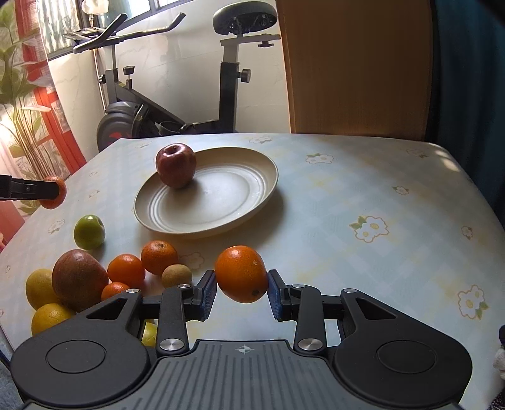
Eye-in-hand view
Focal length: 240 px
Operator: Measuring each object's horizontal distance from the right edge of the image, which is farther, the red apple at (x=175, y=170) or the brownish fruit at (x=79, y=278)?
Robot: The brownish fruit.
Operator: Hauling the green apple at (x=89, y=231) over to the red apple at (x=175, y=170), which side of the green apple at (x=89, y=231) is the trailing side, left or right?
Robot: Left.
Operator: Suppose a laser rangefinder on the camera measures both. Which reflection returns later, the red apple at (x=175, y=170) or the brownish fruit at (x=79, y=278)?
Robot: The red apple.
